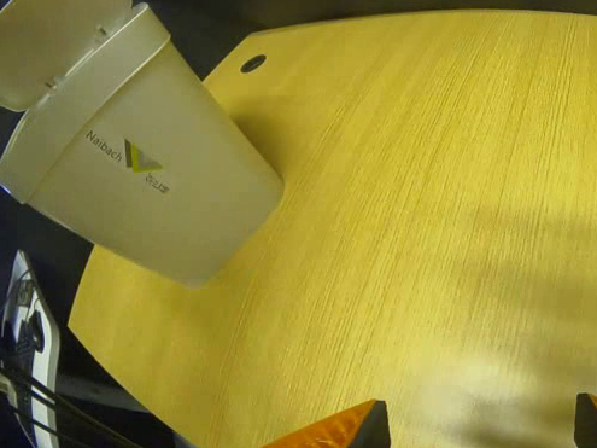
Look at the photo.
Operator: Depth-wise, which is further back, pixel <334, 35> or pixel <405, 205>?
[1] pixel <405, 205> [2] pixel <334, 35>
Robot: [2]
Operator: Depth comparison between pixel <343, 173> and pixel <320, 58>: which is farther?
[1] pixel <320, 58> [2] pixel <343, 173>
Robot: [1]
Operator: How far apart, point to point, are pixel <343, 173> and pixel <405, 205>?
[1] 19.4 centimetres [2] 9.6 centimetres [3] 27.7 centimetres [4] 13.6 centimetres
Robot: [2]
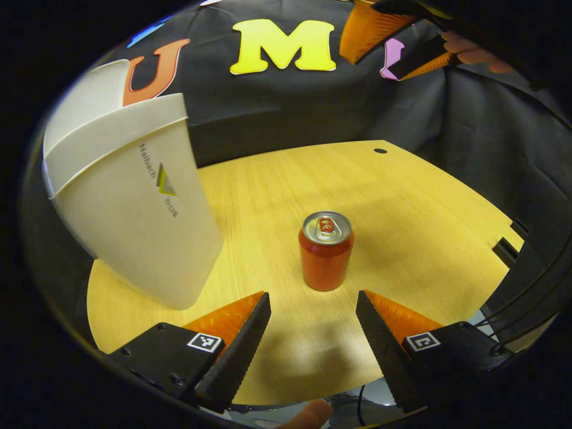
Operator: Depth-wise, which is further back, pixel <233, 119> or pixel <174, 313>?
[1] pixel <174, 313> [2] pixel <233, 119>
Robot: [2]
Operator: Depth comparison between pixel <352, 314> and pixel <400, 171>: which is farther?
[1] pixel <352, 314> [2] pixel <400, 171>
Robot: [2]
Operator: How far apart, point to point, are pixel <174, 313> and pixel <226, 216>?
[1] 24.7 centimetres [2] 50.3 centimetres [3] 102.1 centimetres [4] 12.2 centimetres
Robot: [1]
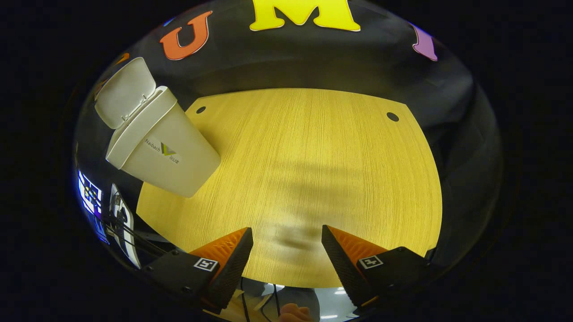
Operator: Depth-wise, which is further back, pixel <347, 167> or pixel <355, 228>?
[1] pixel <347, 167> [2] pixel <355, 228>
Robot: [1]
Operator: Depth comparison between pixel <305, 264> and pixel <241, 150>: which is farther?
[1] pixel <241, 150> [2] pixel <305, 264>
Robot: [1]
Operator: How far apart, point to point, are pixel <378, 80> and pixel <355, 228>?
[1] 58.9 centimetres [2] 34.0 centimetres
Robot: [1]
